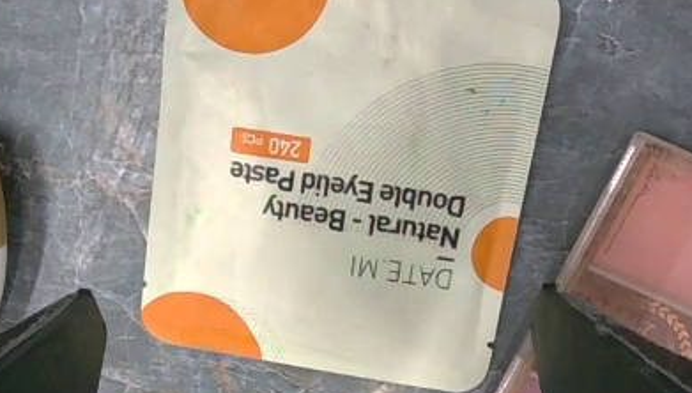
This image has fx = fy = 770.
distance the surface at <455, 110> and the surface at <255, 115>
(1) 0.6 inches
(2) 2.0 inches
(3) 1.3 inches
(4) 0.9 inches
(2) 2.0 inches
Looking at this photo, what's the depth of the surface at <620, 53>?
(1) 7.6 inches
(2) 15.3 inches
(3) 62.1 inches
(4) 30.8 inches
(1) 7.6 inches
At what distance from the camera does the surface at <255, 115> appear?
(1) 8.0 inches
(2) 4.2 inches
(1) 8.0 inches
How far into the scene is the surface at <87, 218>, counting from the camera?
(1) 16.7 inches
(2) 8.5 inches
(2) 8.5 inches
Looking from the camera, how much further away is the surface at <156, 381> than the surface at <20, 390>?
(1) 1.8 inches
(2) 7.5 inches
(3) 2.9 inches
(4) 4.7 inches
(4) 4.7 inches
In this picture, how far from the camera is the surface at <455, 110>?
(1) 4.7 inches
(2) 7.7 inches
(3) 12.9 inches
(2) 7.7 inches
